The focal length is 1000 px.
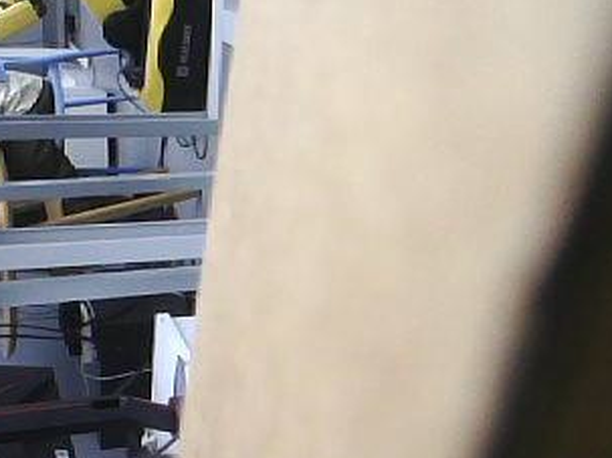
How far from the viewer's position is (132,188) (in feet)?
9.44

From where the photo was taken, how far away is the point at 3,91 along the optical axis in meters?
3.34

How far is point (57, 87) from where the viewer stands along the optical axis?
3.40m

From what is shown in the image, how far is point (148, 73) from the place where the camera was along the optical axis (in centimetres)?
317.8

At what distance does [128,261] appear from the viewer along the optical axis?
2.11 m

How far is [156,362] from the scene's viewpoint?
71.25 inches

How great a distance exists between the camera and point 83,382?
7.750 ft

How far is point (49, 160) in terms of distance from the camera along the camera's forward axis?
3159mm
